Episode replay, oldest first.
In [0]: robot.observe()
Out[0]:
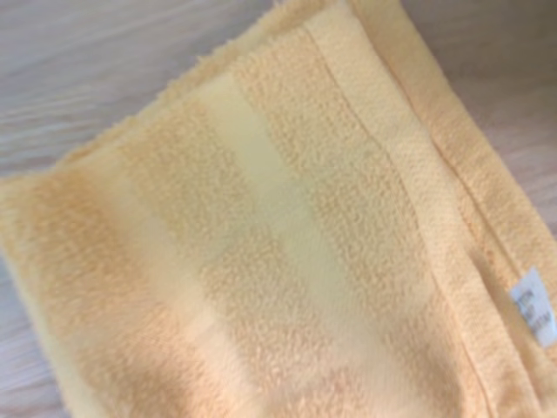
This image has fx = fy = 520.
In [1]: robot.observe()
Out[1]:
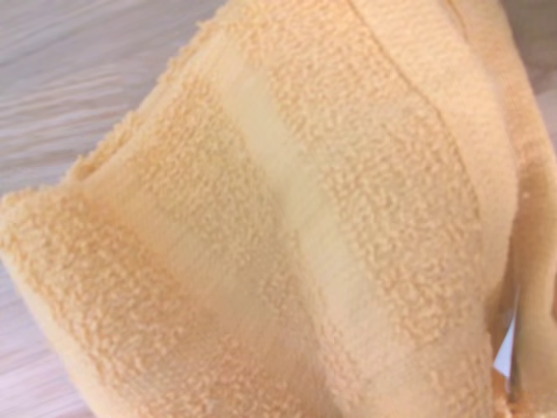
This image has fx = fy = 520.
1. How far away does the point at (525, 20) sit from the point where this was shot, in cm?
17.2 cm.
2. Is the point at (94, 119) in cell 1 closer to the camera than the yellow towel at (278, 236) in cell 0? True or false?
True.
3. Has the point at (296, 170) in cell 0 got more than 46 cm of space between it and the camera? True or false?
False.
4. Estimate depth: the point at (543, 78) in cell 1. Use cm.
17.3 cm.
